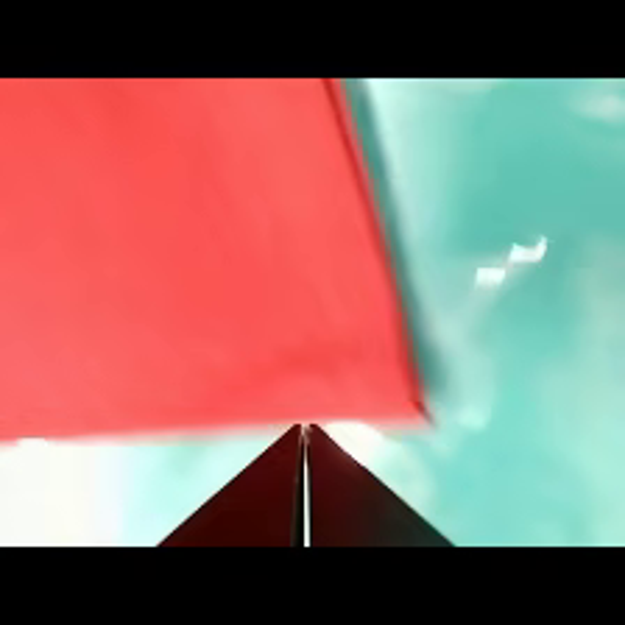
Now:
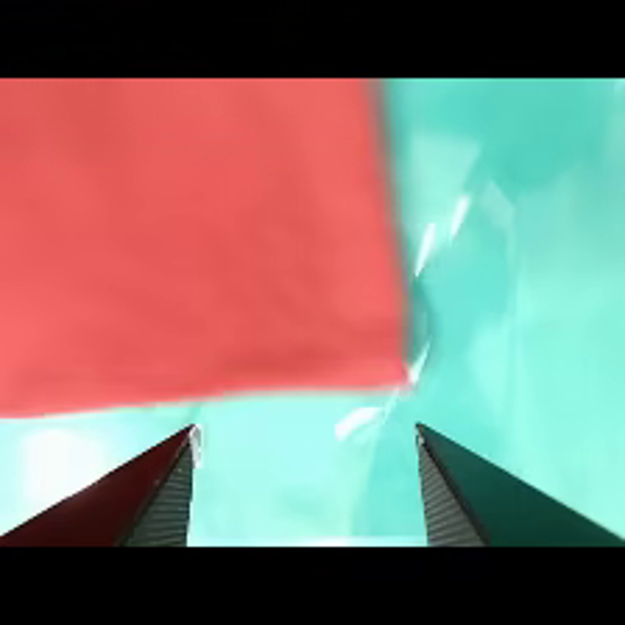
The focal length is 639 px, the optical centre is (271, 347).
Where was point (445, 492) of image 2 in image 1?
on the gripper
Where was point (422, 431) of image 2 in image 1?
on the gripper
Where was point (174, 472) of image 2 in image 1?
on the gripper
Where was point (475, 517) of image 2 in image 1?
on the gripper
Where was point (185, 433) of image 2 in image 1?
on the gripper
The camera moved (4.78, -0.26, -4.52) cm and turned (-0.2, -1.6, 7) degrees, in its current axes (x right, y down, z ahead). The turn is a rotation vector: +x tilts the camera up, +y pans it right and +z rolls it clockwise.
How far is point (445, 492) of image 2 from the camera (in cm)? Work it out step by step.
Same point in image 1: it moves with the camera, so can't triangulate
Estimated depth ~ 13.9 cm
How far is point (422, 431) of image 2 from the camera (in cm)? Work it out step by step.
Same point in image 1: it moves with the camera, so can't triangulate
Estimated depth ~ 16.1 cm
